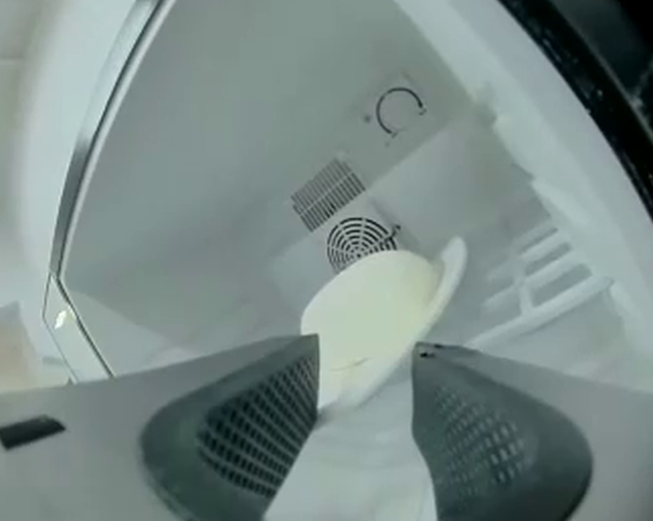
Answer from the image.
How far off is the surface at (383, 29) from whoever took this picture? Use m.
0.173 meters.
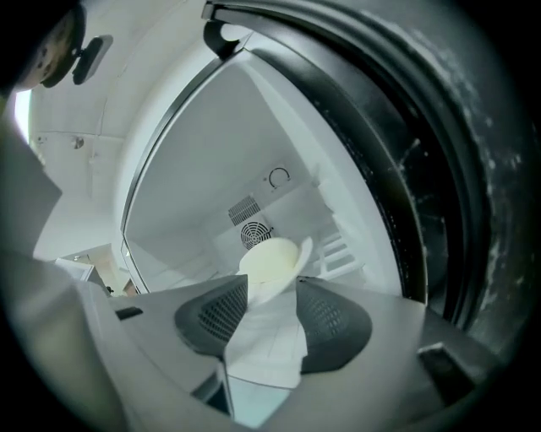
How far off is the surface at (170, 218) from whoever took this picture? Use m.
0.240 meters.
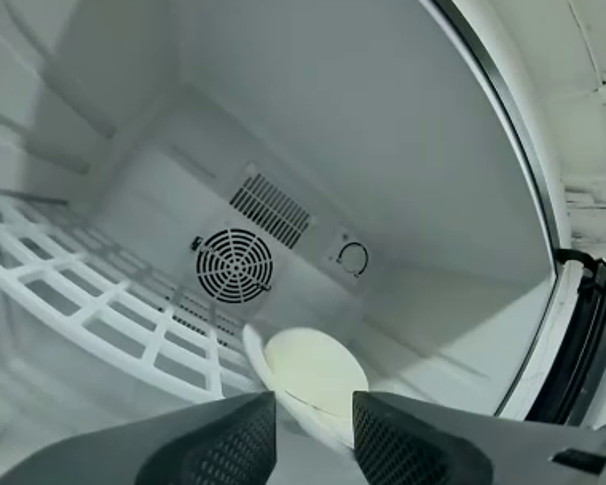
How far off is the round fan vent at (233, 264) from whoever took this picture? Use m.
0.252 meters.
